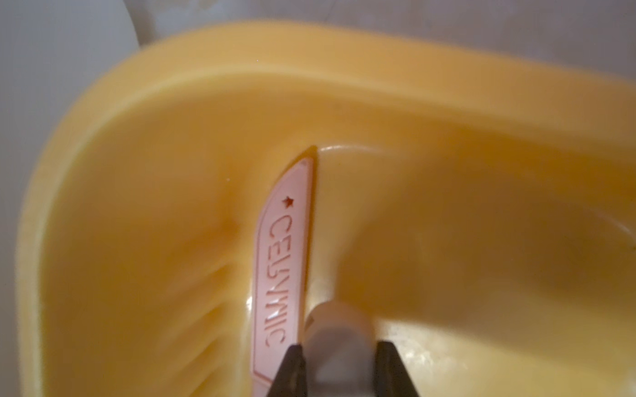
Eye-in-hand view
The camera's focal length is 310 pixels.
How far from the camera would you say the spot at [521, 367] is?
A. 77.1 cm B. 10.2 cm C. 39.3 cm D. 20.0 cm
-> B
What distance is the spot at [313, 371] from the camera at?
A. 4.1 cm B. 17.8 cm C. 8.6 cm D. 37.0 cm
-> C
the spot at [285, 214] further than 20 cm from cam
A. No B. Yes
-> A
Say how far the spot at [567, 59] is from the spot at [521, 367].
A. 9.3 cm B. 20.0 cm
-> A
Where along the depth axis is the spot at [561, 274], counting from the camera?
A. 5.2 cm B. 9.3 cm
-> B
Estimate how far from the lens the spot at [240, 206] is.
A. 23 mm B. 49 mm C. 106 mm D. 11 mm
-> C
